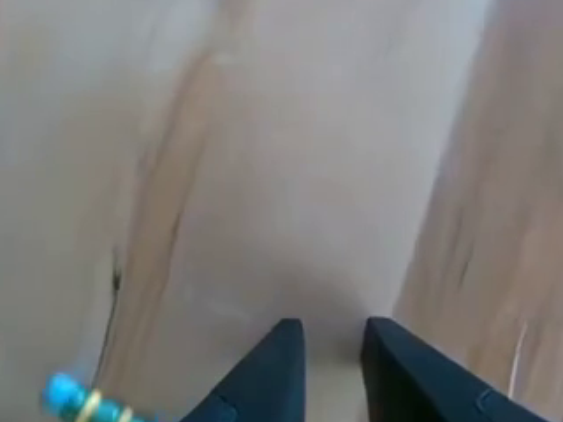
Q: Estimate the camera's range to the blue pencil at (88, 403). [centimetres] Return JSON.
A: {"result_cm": 11}
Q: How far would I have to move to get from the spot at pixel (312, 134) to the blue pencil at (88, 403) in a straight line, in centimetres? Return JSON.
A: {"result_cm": 7}
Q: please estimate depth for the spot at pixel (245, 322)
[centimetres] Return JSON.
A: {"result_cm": 11}
